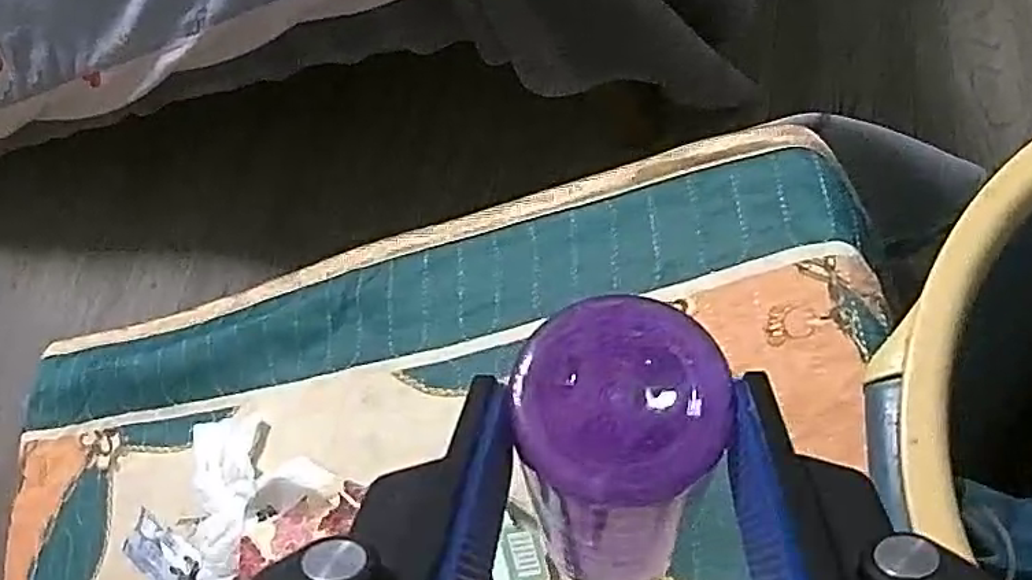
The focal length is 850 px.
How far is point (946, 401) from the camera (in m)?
0.254
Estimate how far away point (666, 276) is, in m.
0.352
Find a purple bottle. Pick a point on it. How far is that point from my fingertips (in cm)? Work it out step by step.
Where the fingertips would meet: pixel (626, 433), depth ≈ 12.9 cm
Purple bottle: pixel (616, 428), depth ≈ 11.2 cm
Ahead = object depth - fingertip depth = 11.2 - 12.9 = -1.7 cm
Right of the fingertips ≈ -0.2 cm
Down from the fingertips ≈ -0.6 cm
Straight-line distance = √(ahead² + right² + down²) = √((-1.7)² + (-0.2)² + (-0.6)²) = 1.8 cm
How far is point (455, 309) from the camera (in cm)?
38.3
